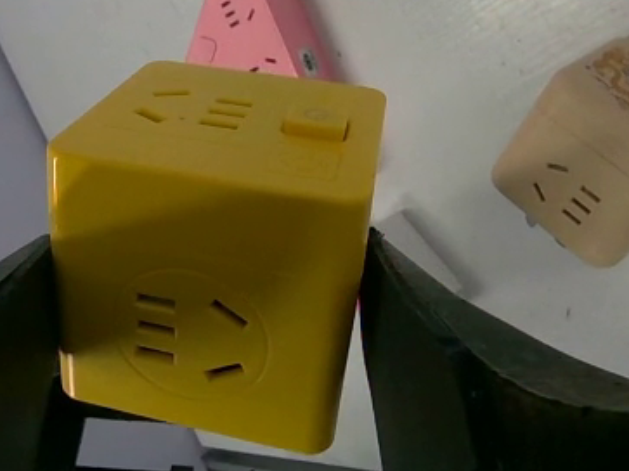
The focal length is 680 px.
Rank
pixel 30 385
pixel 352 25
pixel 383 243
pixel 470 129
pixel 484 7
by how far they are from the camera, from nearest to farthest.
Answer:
pixel 30 385, pixel 383 243, pixel 484 7, pixel 470 129, pixel 352 25

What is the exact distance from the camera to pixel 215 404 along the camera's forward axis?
0.14 meters

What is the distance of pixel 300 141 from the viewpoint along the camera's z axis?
0.426ft

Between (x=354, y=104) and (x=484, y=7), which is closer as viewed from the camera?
(x=354, y=104)

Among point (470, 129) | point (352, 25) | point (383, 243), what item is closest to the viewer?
point (383, 243)

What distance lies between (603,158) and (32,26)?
627mm

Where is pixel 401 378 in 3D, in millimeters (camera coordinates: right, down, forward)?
(13, 22, 112)

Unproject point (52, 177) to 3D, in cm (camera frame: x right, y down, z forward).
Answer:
(-4.7, -1.0, 11.8)

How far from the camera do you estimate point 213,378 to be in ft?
0.44

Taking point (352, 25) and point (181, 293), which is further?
point (352, 25)

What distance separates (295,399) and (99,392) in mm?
42

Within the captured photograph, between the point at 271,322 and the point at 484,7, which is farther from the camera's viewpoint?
the point at 484,7

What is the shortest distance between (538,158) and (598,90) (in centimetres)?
3.3

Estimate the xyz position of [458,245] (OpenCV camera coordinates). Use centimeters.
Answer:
(7.7, 0.4, 38.6)

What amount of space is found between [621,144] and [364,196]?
0.500ft

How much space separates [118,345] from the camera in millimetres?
134

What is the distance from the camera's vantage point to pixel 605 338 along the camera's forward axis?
34.5 cm

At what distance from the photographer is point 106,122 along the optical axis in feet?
0.42

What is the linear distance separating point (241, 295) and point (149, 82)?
57mm

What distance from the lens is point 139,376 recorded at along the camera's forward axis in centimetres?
13.7

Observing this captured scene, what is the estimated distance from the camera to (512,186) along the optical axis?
0.27 metres

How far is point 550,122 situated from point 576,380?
0.19 m

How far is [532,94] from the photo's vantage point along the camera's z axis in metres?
0.31
